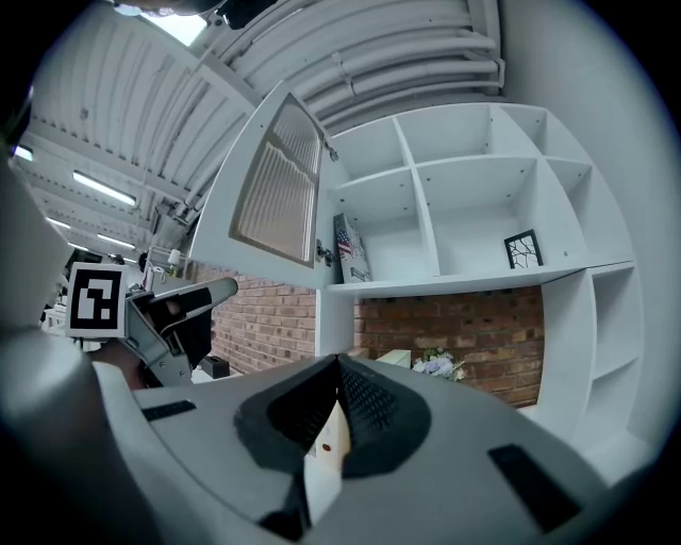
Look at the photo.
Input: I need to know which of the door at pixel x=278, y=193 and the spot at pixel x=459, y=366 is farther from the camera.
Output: spot at pixel x=459, y=366
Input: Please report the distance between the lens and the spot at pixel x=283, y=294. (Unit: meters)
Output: 0.87
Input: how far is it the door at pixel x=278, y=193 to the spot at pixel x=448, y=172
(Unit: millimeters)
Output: 454
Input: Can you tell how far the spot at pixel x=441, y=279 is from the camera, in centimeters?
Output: 29
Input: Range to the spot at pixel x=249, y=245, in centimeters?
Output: 24
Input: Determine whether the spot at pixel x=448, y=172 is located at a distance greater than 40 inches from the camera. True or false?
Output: false
